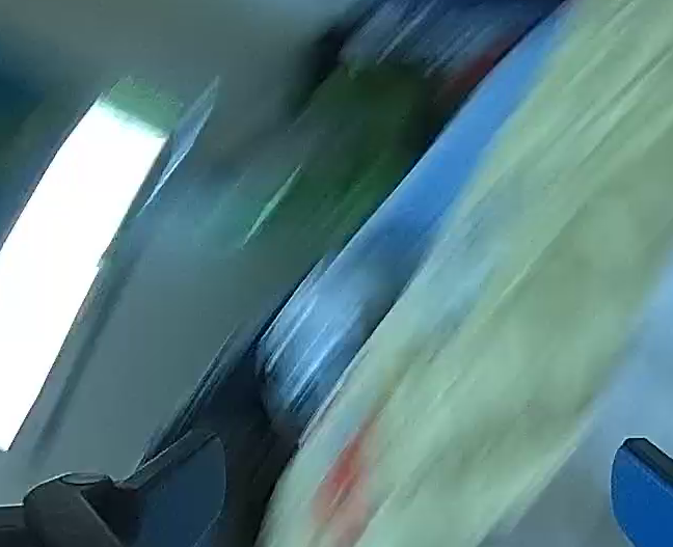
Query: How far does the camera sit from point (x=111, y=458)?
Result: The depth is 217 cm.
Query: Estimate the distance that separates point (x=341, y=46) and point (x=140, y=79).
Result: roughly 73 cm
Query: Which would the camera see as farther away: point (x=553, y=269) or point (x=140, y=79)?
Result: Point (x=140, y=79) is further.
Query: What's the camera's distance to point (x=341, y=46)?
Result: 254 cm or so.
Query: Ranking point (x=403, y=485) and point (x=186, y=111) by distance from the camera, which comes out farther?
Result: That would be point (x=186, y=111).
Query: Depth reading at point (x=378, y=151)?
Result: That's 224 cm.
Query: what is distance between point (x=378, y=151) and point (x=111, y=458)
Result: ~120 cm
